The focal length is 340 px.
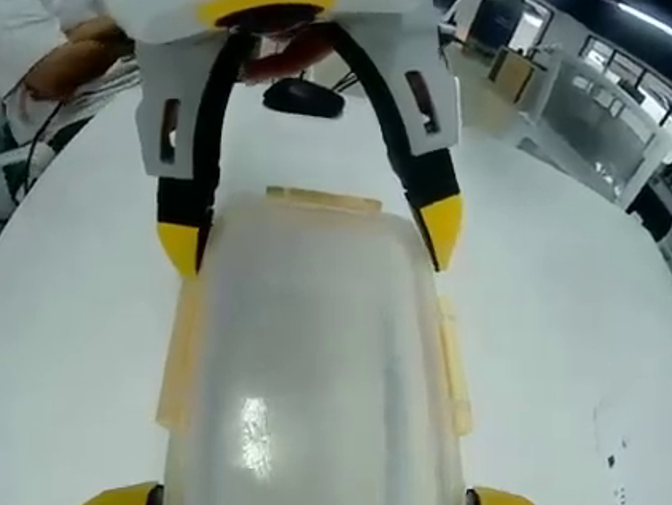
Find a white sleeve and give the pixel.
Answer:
(35, 32)

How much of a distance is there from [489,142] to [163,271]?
0.511m

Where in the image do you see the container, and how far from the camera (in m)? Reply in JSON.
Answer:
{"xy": [314, 399], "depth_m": 0.143}

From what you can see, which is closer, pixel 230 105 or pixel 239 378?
pixel 239 378

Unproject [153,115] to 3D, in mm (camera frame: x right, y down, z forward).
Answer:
(-69, -59, 112)

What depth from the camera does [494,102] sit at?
11.020ft

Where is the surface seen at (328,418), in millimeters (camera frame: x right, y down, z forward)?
(-3, 75, 138)

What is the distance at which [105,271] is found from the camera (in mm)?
204

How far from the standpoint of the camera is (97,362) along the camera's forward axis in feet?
0.526

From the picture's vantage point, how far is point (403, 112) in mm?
117

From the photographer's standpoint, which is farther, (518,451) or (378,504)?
(518,451)

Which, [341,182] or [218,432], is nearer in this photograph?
[218,432]

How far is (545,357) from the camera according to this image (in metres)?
0.238

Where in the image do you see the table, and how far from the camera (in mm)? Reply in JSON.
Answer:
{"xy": [561, 335], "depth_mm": 259}

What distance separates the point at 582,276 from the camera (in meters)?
0.333

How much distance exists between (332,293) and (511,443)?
166mm

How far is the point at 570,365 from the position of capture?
9.42 inches

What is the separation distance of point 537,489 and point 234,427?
0.213 metres

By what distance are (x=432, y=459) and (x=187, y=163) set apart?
0.561 ft

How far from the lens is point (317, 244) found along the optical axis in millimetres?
171
